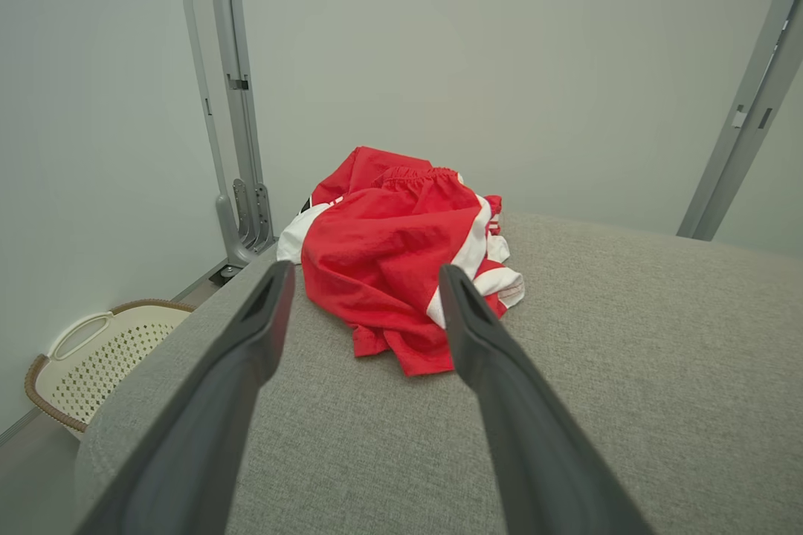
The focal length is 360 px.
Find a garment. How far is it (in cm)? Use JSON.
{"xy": [392, 245], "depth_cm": 26.3}
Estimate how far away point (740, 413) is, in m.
0.207
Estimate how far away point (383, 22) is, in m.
0.602
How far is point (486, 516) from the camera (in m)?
0.175
